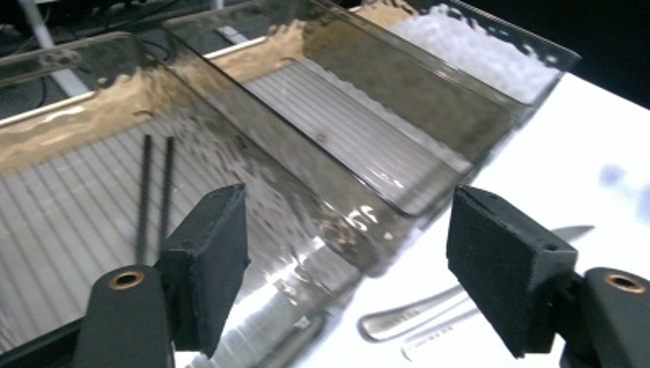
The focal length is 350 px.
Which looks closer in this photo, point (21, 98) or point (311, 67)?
point (21, 98)

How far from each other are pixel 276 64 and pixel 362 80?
0.344 ft

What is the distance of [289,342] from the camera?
18.2 centimetres

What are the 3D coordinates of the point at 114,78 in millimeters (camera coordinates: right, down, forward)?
(-171, -86, 284)

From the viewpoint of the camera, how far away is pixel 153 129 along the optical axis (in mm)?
308

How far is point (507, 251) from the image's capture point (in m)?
0.074

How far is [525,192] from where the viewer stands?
1.097ft

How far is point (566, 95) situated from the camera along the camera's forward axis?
0.466 meters

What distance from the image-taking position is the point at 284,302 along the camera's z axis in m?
0.227

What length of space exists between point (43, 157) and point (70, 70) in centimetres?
7.2

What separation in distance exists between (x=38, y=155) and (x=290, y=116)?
0.696 feet

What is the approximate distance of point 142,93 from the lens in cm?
30.5

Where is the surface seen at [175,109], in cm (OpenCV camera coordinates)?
(-11.8, -5.9, 27.7)

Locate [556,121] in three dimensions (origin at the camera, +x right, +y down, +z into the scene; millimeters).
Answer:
(273, -74, 421)

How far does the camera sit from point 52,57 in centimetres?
24.7

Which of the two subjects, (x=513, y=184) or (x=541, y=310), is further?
(x=513, y=184)

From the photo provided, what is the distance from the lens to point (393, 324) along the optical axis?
0.755ft

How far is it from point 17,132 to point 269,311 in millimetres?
229

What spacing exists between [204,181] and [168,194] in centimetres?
2.9

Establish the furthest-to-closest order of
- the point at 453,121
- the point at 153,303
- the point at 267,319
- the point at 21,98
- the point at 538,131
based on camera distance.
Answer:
the point at 538,131, the point at 453,121, the point at 21,98, the point at 267,319, the point at 153,303

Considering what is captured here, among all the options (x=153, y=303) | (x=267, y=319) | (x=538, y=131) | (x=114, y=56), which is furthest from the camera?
(x=538, y=131)

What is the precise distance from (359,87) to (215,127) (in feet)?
0.628
